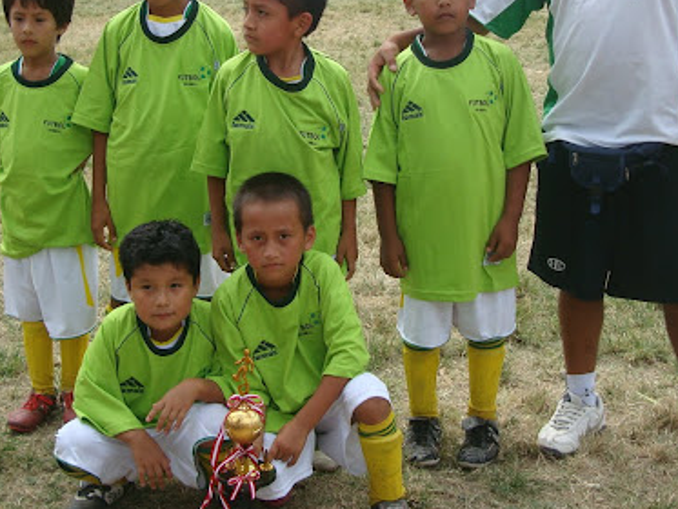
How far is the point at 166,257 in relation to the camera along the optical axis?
3.19m

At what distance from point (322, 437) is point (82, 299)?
106 centimetres

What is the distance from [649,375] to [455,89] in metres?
1.60

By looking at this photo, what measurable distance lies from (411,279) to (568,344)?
2.07 feet

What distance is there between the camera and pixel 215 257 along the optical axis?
11.5 ft

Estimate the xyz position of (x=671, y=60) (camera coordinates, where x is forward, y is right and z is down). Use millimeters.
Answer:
(3229, 995, -579)

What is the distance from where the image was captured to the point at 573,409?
12.2ft

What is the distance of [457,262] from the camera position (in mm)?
3393

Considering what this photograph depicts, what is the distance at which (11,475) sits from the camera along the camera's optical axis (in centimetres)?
359

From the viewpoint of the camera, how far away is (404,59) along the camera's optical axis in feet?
11.1

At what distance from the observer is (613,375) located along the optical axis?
14.0 ft

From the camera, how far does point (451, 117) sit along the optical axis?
3303mm

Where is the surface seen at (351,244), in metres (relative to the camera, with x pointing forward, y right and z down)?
(3.48, 0.04, -0.03)

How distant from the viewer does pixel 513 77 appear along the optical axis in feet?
11.0

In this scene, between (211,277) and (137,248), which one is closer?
(137,248)

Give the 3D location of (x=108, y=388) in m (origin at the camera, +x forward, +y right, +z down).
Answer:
(3.29, -0.69, 0.40)

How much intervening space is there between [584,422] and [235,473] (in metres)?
1.28

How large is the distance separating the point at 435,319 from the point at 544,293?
1.74m

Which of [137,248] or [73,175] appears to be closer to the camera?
[137,248]

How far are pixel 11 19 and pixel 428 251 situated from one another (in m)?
1.64
